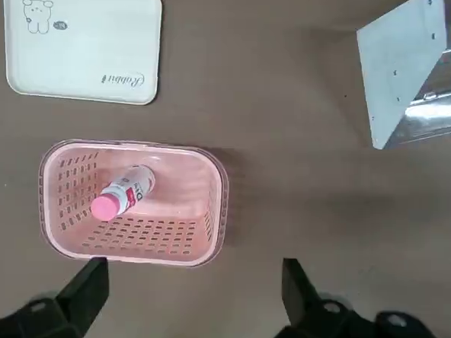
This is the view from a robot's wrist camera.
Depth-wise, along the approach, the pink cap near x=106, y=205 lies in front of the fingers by 0.271 meters.
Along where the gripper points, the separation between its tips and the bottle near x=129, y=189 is 0.328 meters.
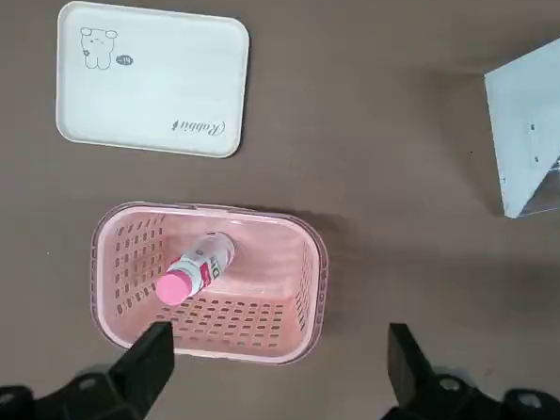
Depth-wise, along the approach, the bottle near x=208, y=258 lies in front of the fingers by 0.338 meters.
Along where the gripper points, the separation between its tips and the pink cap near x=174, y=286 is 0.261 meters.
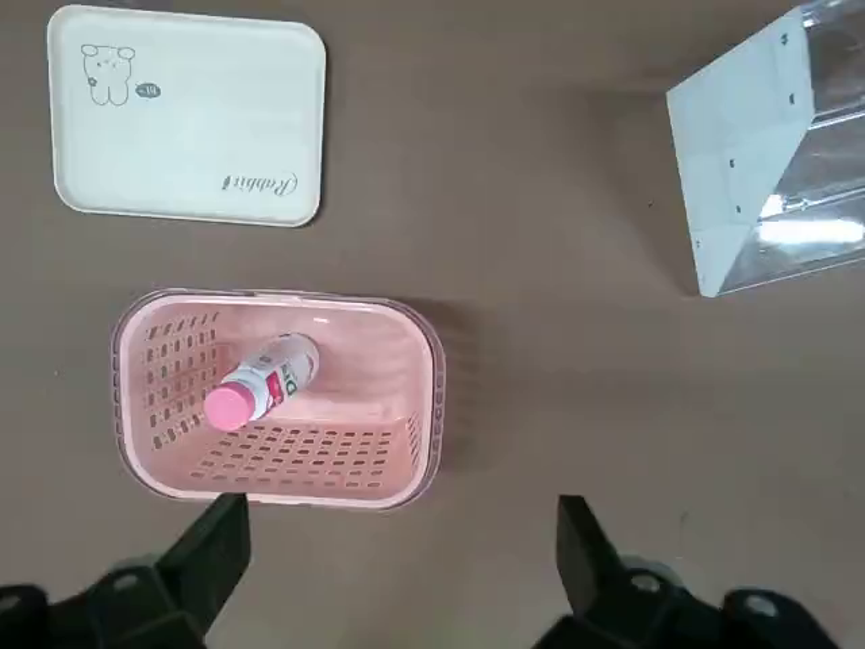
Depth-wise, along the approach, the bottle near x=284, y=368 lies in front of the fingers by 0.357 meters.
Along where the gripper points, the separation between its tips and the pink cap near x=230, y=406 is 0.274 meters.
